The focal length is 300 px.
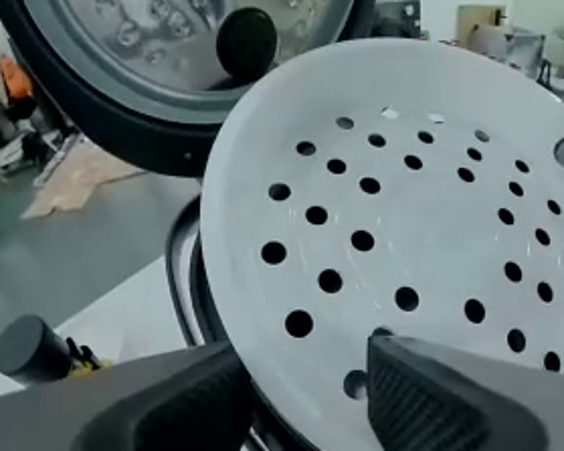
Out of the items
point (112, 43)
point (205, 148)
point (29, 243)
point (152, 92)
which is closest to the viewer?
point (112, 43)

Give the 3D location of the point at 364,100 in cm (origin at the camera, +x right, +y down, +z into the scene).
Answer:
(4.1, -6.2, 13.8)

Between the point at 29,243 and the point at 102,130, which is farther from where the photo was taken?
the point at 29,243

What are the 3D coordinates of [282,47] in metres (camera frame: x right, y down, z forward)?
(-0.002, -0.126, 0.195)

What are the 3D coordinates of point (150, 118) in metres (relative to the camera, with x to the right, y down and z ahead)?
(-0.072, -0.056, 0.152)

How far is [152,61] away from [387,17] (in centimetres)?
207.3

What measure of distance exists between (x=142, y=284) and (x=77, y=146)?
2.96 metres

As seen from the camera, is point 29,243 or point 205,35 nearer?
point 205,35

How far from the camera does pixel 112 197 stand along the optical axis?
1957 mm

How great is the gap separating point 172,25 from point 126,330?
1.048 feet

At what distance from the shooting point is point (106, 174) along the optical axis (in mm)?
2165

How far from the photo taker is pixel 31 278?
60.35 inches

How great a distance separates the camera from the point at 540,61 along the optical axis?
200.2cm

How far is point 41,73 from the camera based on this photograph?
104 mm

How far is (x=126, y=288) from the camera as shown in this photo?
40.4 cm

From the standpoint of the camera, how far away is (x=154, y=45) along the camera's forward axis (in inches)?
5.55

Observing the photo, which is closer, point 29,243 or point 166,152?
point 166,152

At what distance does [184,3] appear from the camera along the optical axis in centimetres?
13.7

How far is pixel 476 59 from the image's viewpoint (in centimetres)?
15.5

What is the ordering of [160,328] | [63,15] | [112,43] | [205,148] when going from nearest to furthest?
[63,15] → [112,43] → [205,148] → [160,328]

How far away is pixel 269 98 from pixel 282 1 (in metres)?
0.11

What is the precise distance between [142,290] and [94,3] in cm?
35.8

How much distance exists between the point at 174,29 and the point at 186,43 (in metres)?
0.01
